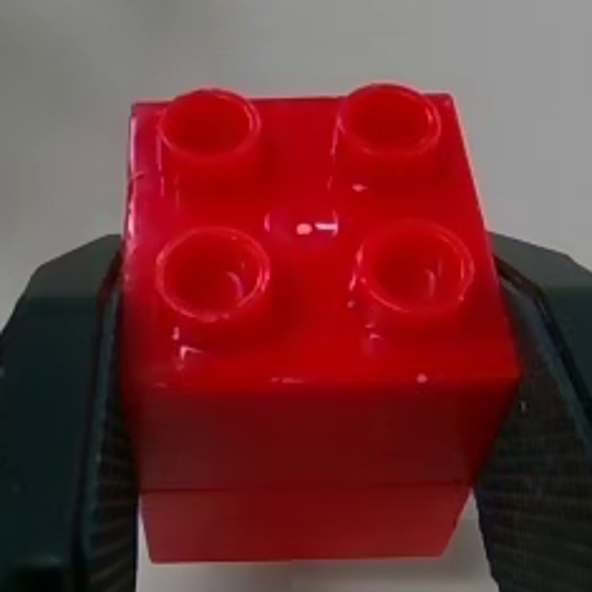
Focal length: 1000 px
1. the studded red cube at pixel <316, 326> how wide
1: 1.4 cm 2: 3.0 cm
2
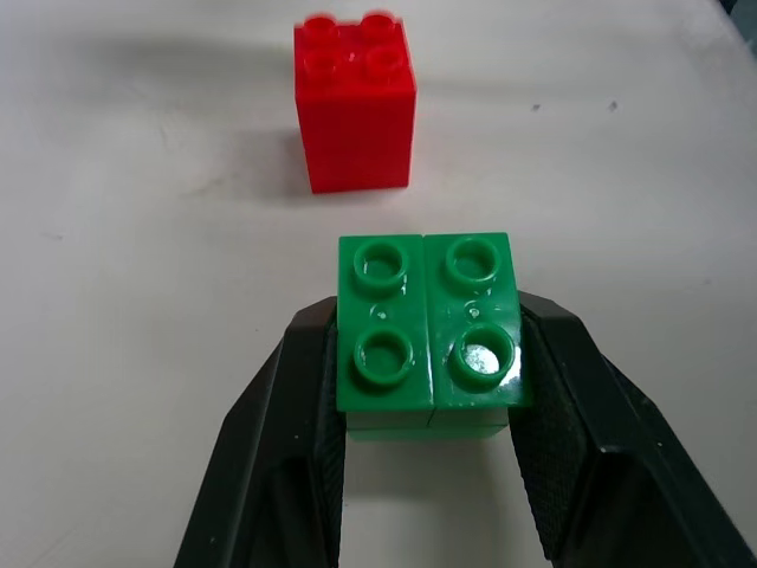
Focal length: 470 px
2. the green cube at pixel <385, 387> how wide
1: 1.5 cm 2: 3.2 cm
1
